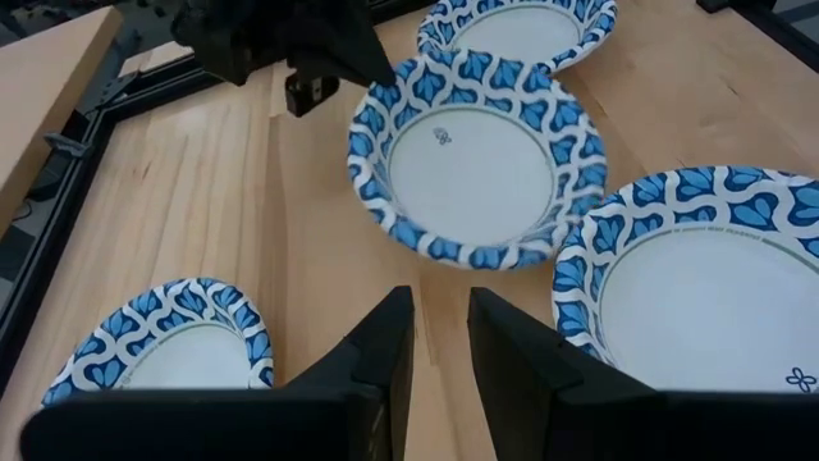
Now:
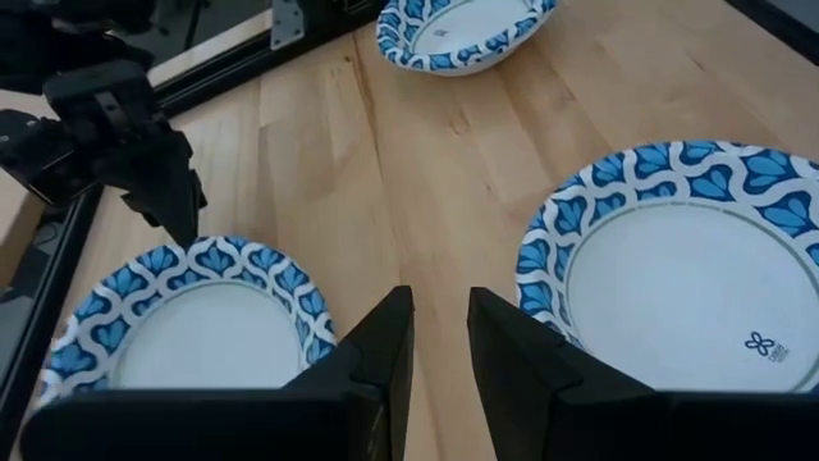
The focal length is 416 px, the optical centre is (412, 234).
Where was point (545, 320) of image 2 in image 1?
[586, 342]
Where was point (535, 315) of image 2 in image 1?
[575, 335]
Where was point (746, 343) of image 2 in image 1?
[787, 379]
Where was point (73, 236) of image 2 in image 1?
[61, 219]
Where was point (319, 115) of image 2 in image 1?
[335, 110]
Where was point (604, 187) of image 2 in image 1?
[643, 207]
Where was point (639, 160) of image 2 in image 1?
[681, 182]
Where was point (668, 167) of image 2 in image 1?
[711, 191]
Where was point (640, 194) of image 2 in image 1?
[678, 216]
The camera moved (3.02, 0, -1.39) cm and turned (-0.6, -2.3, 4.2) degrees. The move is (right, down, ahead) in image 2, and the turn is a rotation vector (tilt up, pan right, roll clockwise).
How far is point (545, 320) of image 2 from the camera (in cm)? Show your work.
In image 1: (586, 342)
Lens distortion: small
With the camera's turn undone = (586, 342) rotated by (0.6, 2.3, -4.2) degrees = (613, 325)
Parallax in x = 613 - 545 = 68 px
Pixels from centre = 613 - 412 = 201 px
Depth = (focal length * move right - pixels from centre * move ahead) / parallax = (416 * 3.02 - 201 * (-1.39)) / 68 = (1256.32 - (-279.39)) / 68 = 1535.71 / 68 = 22.6 cm
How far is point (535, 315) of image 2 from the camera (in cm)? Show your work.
In image 1: (575, 335)
Lens distortion: small
With the camera's turn undone = (575, 335) rotated by (0.6, 2.3, -4.2) degrees = (601, 319)
Parallax in x = 601 - 535 = 66 px
Pixels from centre = 601 - 412 = 189 px
Depth = (focal length * move right - pixels from centre * move ahead) / parallax = (416 * 3.02 - 189 * (-1.39)) / 66 = (1256.32 - (-262.71)) / 66 = 1519.03 / 66 = 23.0 cm
